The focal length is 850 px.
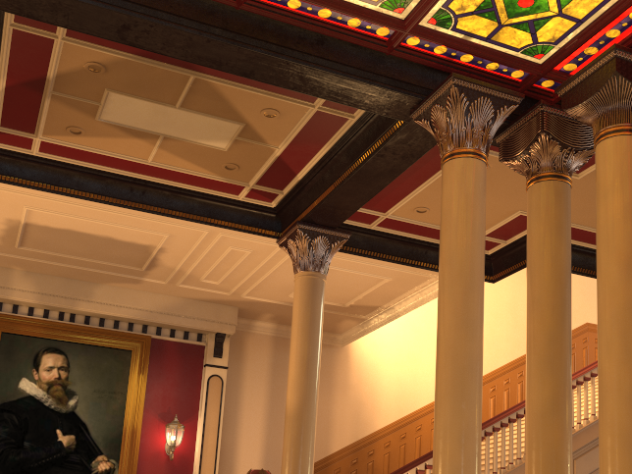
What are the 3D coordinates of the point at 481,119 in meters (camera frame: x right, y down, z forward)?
(1.29, -0.90, 6.93)

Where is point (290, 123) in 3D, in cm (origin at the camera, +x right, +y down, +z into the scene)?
(-25, -104, 827)

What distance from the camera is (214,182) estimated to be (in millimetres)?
9496

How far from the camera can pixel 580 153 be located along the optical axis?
721 centimetres

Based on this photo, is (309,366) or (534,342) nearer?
(534,342)

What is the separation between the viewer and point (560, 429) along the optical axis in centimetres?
634

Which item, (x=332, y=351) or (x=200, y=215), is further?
(x=332, y=351)

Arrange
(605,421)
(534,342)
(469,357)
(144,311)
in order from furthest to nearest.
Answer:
(144,311) > (534,342) > (469,357) > (605,421)

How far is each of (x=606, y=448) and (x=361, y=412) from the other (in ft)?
31.3

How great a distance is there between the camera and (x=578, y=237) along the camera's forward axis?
1041 centimetres

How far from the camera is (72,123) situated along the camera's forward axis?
8473 millimetres

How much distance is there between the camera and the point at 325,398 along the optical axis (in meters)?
14.8

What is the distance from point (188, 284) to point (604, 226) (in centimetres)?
795

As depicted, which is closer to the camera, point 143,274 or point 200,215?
point 200,215

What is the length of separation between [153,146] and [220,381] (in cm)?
591

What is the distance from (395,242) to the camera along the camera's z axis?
10634mm

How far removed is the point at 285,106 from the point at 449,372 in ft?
10.1

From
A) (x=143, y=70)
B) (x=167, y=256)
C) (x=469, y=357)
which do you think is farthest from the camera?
(x=167, y=256)

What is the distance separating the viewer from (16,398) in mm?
12540

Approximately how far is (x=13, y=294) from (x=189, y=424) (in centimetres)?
337

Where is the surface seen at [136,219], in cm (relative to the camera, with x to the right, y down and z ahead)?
(-224, -20, 1085)

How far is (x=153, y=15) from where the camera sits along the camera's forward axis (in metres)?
6.44

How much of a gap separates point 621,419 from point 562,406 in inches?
31.8
